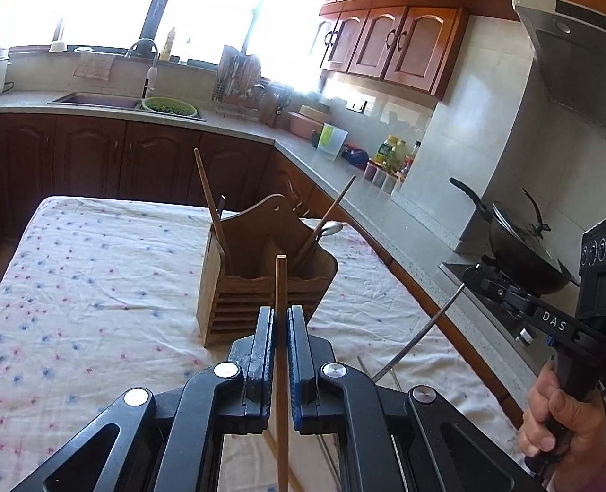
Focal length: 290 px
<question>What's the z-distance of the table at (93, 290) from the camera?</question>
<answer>0.321 m</answer>
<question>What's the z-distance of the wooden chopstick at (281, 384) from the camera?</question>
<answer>0.110 m</answer>
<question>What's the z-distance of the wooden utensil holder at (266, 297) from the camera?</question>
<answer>0.327 m</answer>
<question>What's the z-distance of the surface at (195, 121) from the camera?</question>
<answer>1.179 m</answer>
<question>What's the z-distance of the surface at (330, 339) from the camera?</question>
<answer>0.432 m</answer>
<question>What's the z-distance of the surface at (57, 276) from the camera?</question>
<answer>0.304 m</answer>
